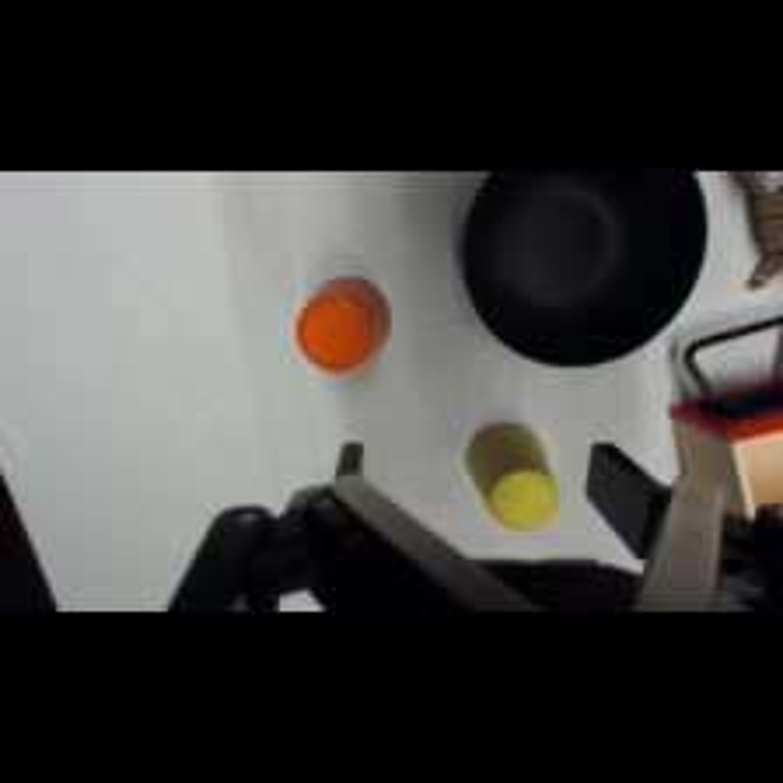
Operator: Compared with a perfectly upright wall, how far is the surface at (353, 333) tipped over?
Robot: Roughly 86 deg.
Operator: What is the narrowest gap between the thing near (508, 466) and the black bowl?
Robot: Roughly 8 centimetres.
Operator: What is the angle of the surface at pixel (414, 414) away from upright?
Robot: Roughly 90 deg.
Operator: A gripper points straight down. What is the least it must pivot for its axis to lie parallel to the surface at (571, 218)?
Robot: Roughly 90 deg.
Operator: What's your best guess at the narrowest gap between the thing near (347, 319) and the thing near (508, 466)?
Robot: Roughly 13 centimetres.
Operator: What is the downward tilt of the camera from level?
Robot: Roughly 73 deg.
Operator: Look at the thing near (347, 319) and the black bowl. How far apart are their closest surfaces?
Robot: Roughly 7 centimetres.
